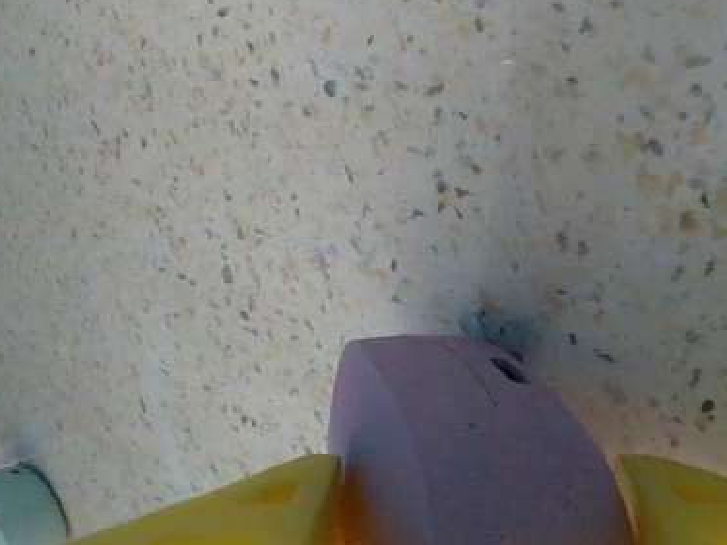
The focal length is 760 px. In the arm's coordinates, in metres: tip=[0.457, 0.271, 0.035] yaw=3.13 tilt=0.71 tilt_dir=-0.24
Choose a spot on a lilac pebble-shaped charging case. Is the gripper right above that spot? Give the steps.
Lilac pebble-shaped charging case: at (479, 497)
Spot straight below the gripper: (483, 495)
Gap right in the image ≈ 0.009 m
Gap up in the image ≈ 0.012 m
Image right, in the arm's axes = (cos(yaw), sin(yaw)) = (cos(3.13), sin(3.13)) = (-1.000, 0.012)
Image up, in the arm's axes = (-sin(yaw), cos(yaw)) = (-0.012, -1.000)
Move = gap right · image right + gap up · image up = 0.009 · (-1.000, 0.012) + 0.012 · (-0.012, -1.000) = (-0.009, -0.012) m
Goal = tip + move = (0.457, 0.271) + (-0.009, -0.012) = (0.448, 0.259) m
Distance to move = √((-0.009)² + (-0.012)²) = 0.015 m
Lined up (within 0.02 m)? 0.015 < 0.02, so yes
